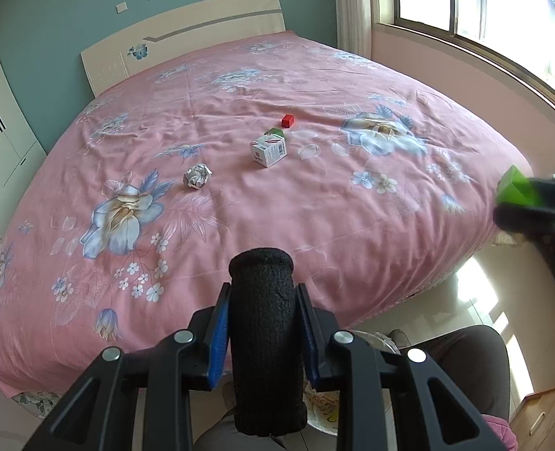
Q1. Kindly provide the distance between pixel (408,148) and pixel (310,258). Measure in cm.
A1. 34.6

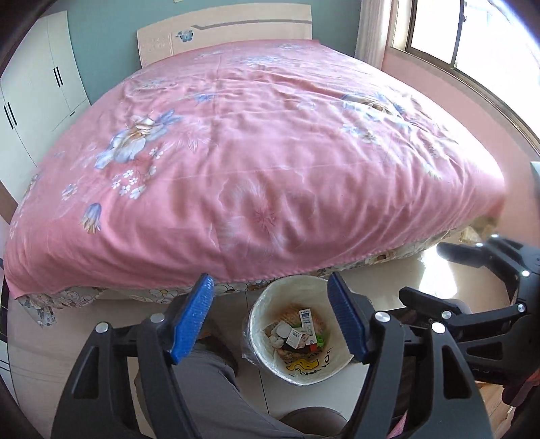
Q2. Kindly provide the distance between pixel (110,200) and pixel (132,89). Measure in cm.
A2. 100.2

